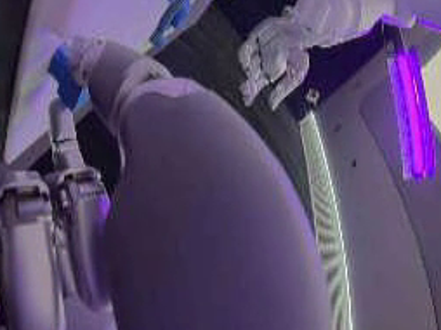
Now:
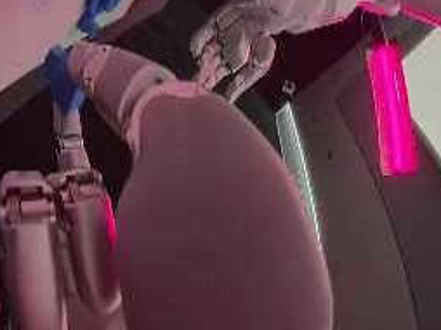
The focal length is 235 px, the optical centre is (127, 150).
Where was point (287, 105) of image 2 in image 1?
[311, 113]
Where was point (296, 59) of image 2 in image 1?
[325, 70]
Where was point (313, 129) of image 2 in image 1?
[337, 137]
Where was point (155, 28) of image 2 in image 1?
[185, 39]
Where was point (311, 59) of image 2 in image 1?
[335, 67]
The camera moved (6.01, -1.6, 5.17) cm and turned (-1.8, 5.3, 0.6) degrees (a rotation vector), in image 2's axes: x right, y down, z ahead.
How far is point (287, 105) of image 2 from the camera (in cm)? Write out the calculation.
In image 1: (311, 113)
Lens distortion: too large to triangulate
Estimated depth ≈ 234.5 cm
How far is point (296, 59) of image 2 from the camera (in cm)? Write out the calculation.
In image 1: (325, 70)
Lens distortion: too large to triangulate
Estimated depth ≈ 216.9 cm
